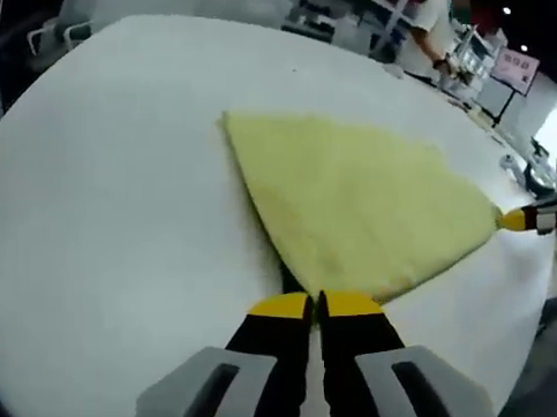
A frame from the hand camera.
Query: how far away is pixel (320,61) from the camera in this shot
Result: About 57.9 cm from the camera.
Query: quick q: pixel (355,267) under 9 cm from the cam? (yes/no)
Result: No.
Query: What's the depth of the person at (433,22) in this frame?
Result: I'd estimate 94.4 cm.
Query: depth of the pale yellow garment at (352,195)
Result: Depth: 19.8 cm.
